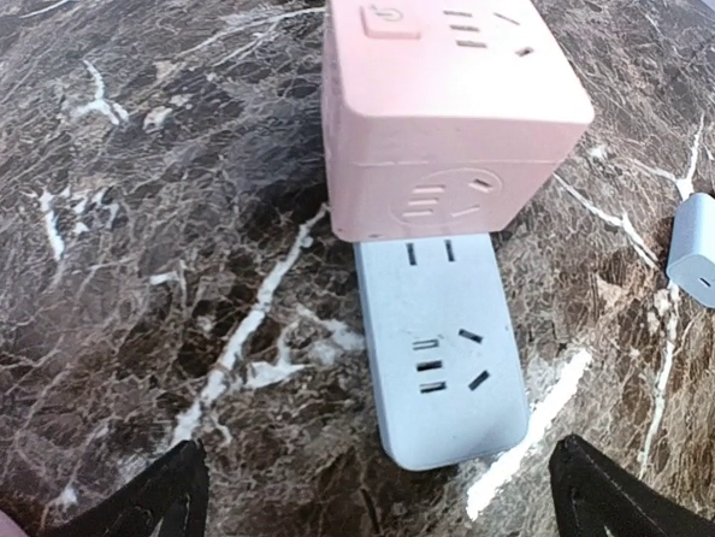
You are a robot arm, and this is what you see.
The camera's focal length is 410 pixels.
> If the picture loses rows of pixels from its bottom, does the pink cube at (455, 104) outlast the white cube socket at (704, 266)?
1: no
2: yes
2
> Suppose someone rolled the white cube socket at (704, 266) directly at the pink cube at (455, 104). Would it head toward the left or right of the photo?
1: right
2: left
2
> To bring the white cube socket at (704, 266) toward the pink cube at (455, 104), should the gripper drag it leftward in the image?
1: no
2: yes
2
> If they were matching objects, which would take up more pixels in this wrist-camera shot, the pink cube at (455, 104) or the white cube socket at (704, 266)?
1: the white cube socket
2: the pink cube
2
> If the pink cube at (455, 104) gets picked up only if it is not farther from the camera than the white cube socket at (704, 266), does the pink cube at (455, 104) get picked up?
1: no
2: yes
2
